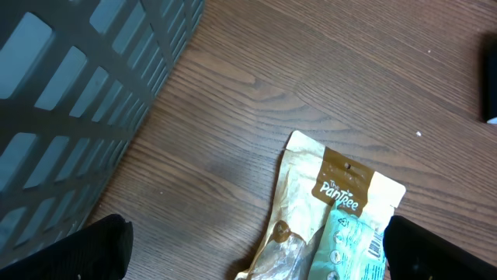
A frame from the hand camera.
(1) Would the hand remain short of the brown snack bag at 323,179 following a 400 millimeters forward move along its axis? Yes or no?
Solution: No.
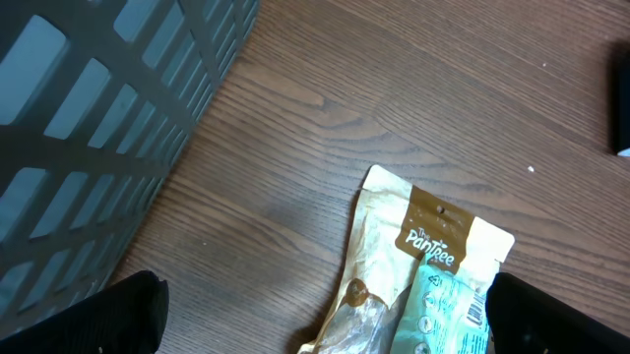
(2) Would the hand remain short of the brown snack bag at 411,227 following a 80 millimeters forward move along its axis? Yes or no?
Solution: Yes.
